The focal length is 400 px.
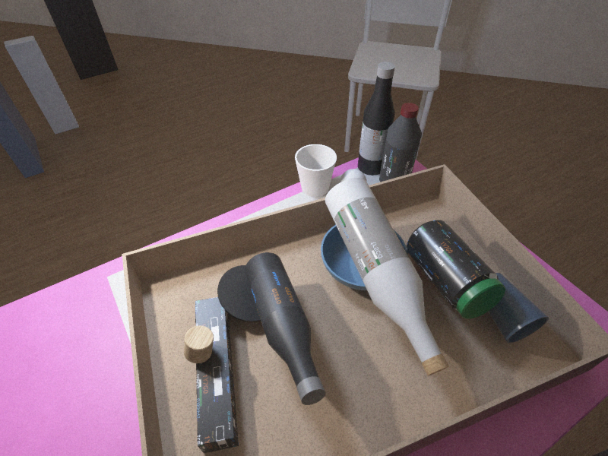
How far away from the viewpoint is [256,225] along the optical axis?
68.7cm

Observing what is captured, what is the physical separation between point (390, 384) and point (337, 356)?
0.08 metres

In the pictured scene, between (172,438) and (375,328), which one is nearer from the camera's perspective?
(172,438)

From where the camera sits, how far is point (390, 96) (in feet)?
2.44

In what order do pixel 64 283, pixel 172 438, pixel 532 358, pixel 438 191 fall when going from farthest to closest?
pixel 438 191 → pixel 64 283 → pixel 532 358 → pixel 172 438

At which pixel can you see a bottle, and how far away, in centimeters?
(377, 121), 76.0 centimeters

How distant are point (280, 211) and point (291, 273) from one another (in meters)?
0.11

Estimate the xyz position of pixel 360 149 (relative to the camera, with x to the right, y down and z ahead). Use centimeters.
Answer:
(11.9, -16.6, 83.6)

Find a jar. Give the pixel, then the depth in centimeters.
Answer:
(454,269), 56.5 centimeters

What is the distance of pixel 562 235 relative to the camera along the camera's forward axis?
6.106 ft

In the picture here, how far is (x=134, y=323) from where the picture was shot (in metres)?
0.55

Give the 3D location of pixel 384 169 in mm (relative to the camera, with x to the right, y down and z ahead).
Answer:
(164, -119, 811)

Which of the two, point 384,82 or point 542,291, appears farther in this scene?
point 384,82

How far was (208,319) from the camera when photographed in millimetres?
587

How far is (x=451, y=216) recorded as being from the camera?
77.5 centimetres

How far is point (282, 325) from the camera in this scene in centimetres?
50.6

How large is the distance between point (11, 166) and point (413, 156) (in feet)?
7.74

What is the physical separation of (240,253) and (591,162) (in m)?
2.31

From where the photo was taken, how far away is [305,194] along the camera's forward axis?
82.1cm
